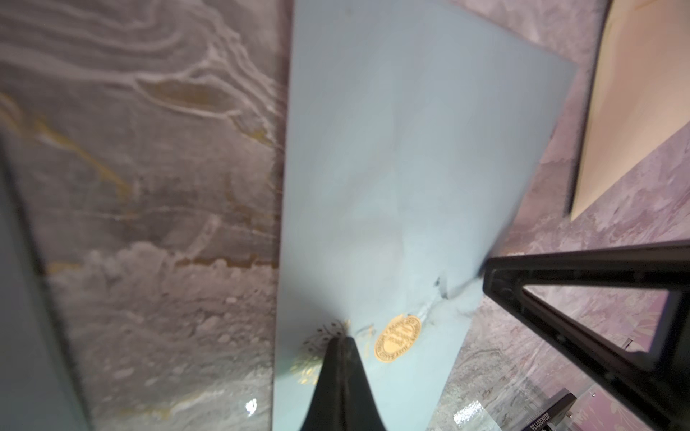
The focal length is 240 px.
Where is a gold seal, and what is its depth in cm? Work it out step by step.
Pixel: (399, 336)
Edge pixels: (380, 360), (415, 316)
Size in pixels = √((415 - 380)² + (360 - 316)²) = 56 px
Actual size ≈ 2.6 cm
Depth = focal length · actual size / size in pixels = 240 · 2.6 / 56 = 11.1 cm
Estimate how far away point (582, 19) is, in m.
0.084
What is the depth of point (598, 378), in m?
0.088
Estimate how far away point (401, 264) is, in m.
0.093
